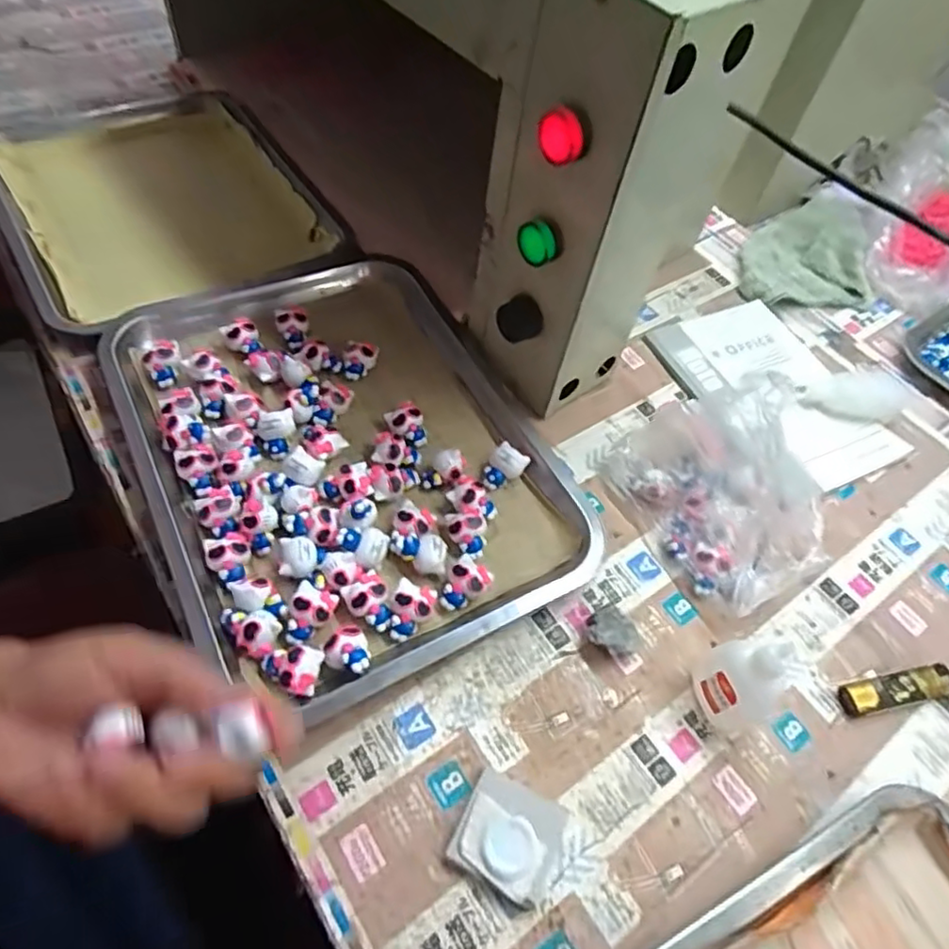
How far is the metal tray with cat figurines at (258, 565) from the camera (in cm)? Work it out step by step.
Edge pixels: (175, 300), (380, 693)
Real size ≈ 33.0 cm
Apparent size = √((380 − 175)² + (693 − 300)²) = 443 px
Focal length ≈ 630 px
Depth = focal length × real size / apparent size = 630 × 33.0 / 443 = 46.9 cm
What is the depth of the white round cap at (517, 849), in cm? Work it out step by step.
Edge pixels: (509, 815), (509, 883)
Real size ≈ 3.5 cm
Apparent size = 883 − 815 = 68 px
Depth = focal length × real size / apparent size = 630 × 3.5 / 68 = 32.4 cm
